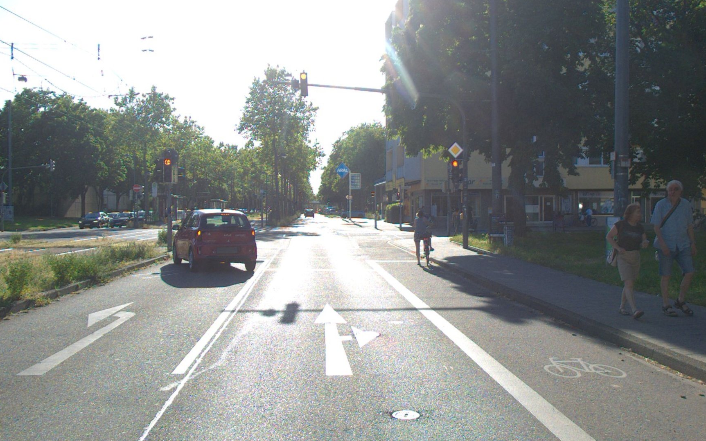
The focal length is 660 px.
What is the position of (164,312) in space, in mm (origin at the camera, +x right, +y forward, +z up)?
(-2867, 10157, -1333)

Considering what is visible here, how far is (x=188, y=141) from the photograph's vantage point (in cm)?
7590

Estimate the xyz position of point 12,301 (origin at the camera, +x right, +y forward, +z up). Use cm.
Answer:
(-507, 999, -115)

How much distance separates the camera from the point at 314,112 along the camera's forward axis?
64.3m

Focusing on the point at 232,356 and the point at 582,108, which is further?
the point at 582,108

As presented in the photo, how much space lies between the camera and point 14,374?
625 cm

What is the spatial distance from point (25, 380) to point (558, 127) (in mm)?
21330

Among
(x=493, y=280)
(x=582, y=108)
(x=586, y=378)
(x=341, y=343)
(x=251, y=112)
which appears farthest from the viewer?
(x=251, y=112)

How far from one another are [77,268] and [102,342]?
215 inches

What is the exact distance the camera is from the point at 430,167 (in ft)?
180

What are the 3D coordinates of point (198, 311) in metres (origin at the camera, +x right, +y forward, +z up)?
(-2.36, 10.15, -1.32)

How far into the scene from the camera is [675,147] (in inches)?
1097

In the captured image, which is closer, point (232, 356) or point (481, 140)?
point (232, 356)

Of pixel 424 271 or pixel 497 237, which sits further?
pixel 497 237

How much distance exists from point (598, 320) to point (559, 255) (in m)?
10.0

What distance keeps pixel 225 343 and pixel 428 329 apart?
103 inches

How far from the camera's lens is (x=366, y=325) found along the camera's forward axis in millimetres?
9024

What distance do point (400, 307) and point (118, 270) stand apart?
24.0ft

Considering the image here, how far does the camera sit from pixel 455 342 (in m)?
7.96

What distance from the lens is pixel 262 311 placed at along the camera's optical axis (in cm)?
1011

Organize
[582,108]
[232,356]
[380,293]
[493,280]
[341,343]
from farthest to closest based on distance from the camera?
1. [582,108]
2. [493,280]
3. [380,293]
4. [341,343]
5. [232,356]

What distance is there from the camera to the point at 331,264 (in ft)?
60.5

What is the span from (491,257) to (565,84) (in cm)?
910
